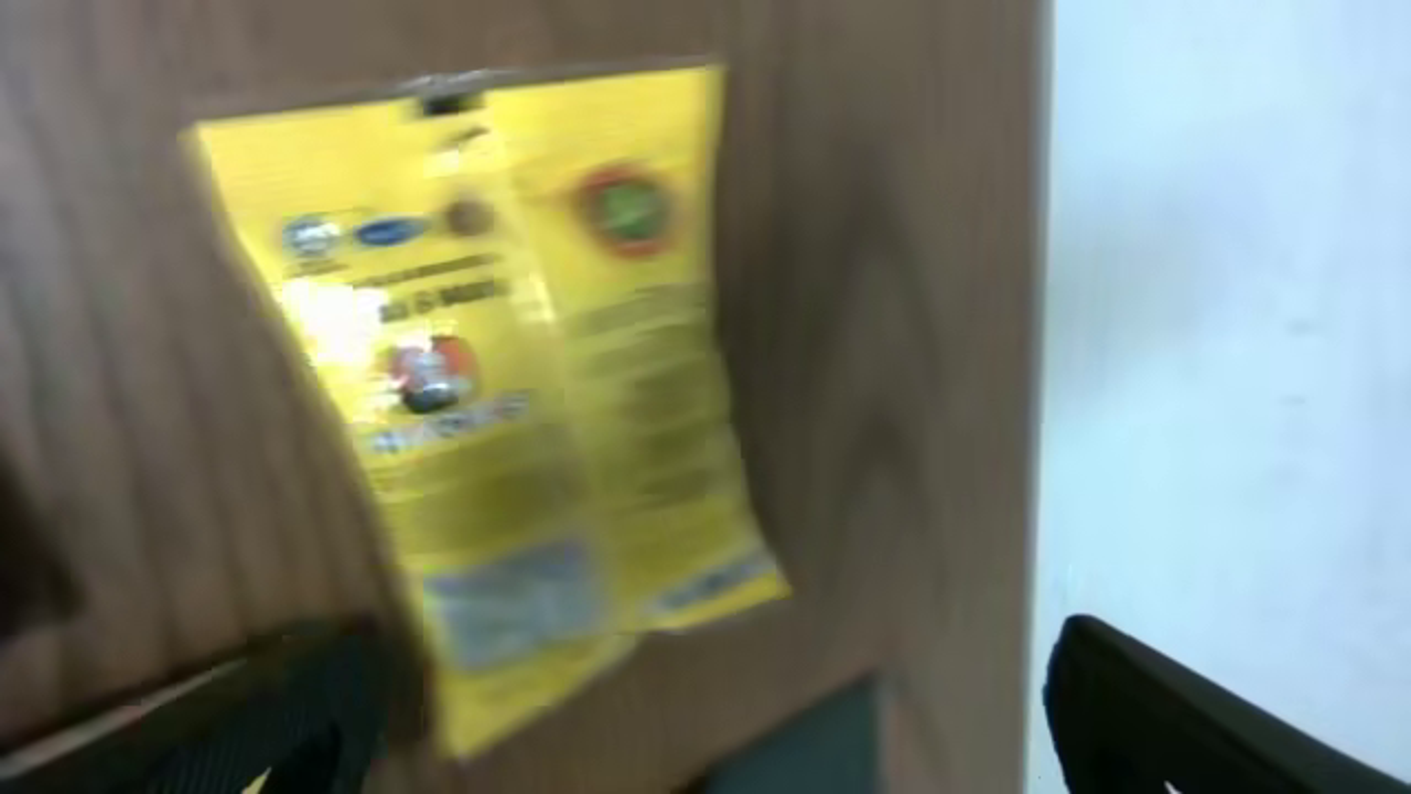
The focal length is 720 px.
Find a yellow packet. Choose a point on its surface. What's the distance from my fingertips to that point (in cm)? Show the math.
Where the fingertips would meet: pixel (703, 652), depth ≈ 9.5 cm
Yellow packet: pixel (364, 197), depth ≈ 15.8 cm
Ahead = object depth - fingertip depth = 15.8 - 9.5 = 6.3 cm
Right of the fingertips ≈ -7.6 cm
Down from the fingertips ≈ -7.8 cm
Straight-line distance = sqrt(ahead^2 + right^2 + down^2) = sqrt(6.3^2 + (-7.6)^2 + (-7.8)^2) = 12.6 cm
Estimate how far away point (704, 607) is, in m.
0.225
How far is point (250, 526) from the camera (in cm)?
17.6
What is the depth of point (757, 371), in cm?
24.6
